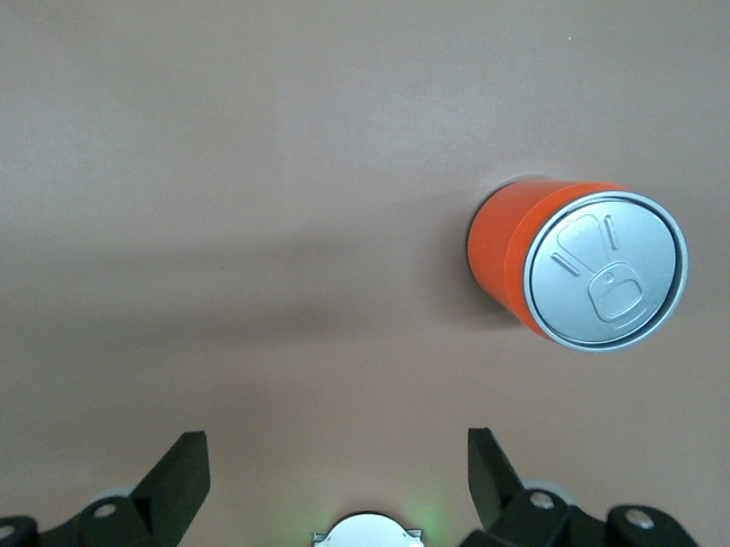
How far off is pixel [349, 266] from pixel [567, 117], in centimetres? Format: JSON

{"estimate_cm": 36.0}

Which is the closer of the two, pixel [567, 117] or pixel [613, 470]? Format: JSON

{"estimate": "pixel [567, 117]"}

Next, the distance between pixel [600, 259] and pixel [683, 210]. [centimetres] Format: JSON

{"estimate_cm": 30.0}

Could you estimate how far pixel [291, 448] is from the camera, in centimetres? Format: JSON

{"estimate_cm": 70.9}

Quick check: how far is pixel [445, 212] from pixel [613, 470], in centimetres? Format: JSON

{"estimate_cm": 51.3}

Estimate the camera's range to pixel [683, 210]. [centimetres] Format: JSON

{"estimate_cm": 62.2}

